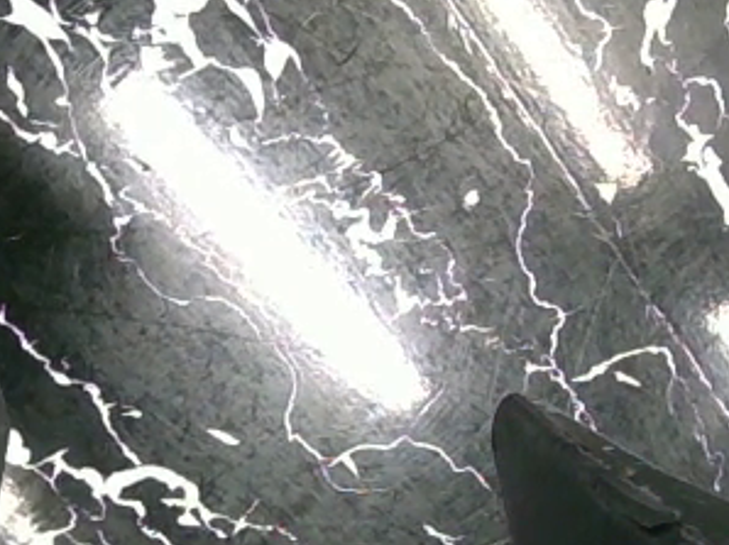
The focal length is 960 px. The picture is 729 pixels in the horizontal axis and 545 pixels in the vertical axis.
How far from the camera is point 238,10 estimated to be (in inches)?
9.91

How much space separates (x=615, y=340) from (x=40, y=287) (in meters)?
0.186

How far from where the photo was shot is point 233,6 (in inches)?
9.88

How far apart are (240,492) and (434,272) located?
87 mm

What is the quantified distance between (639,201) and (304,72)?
12.2cm

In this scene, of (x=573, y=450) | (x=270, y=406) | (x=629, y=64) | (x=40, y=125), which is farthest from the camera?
(x=629, y=64)

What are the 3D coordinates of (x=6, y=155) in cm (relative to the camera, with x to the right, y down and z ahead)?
(-9.1, -3.0, 23.4)

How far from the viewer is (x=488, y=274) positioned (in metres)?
0.299

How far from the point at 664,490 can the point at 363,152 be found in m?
0.180

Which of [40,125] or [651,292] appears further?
[651,292]

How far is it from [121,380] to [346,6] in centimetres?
12.0

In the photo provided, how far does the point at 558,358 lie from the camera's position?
0.316 metres

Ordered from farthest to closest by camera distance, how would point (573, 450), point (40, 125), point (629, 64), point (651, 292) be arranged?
point (651, 292) → point (629, 64) → point (40, 125) → point (573, 450)

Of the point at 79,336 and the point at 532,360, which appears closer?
the point at 79,336

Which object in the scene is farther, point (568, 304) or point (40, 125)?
point (568, 304)

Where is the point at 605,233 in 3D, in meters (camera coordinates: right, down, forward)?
(0.076, -0.012, 0.314)

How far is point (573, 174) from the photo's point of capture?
0.305m

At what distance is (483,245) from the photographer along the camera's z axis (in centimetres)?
29.6

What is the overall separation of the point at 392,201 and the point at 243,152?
48mm

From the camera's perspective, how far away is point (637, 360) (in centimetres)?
33.0

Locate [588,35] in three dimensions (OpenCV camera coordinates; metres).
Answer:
(0.067, -0.072, 0.297)

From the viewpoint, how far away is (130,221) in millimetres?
250

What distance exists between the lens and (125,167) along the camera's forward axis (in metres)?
0.247
